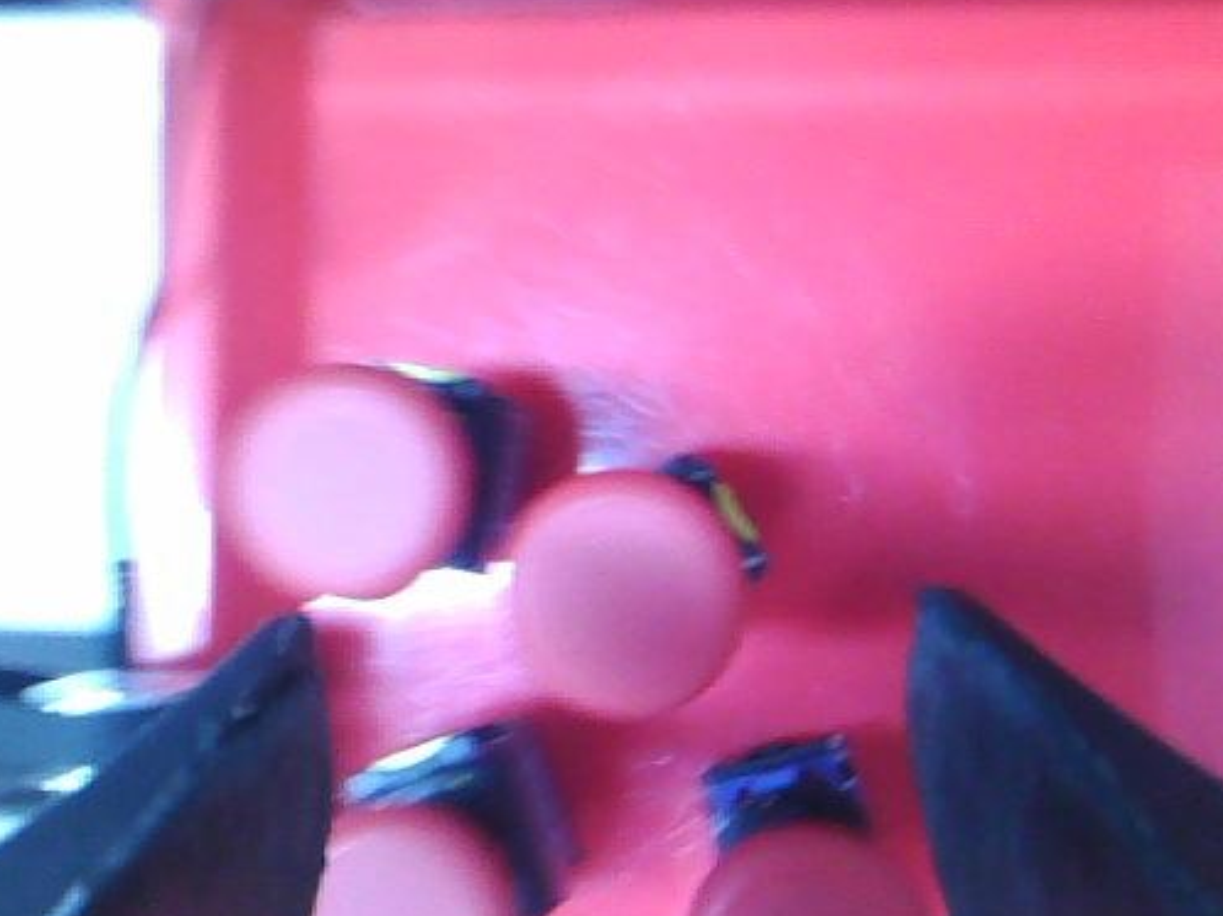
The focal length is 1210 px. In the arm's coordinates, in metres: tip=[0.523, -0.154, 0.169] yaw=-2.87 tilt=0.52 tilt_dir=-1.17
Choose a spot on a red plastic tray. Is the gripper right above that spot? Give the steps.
Red plastic tray: at (858, 224)
Spot straight below the gripper: (666, 646)
Gap right in the image ≈ 0.039 m
Gap up in the image ≈ 0.081 m
Image right, in the arm's axes = (cos(yaw), sin(yaw)) = (cos(-2.87), sin(-2.87)) = (-0.963, -0.268)
Image up, in the arm's axes = (-sin(yaw), cos(yaw)) = (0.268, -0.963)
Move = gap right * image right + gap up * image up = 0.039 * (-0.963, -0.268) + 0.081 * (0.268, -0.963) = (-0.016, -0.088) m
Target = tip + move = (0.523, -0.154) + (-0.016, -0.088) = (0.507, -0.242) m
Distance to move = sqrt((-0.016)^2 + (-0.088)^2) = 0.089 m
Lined up (within 0.02 m)? 0.089 >= 0.02, so no
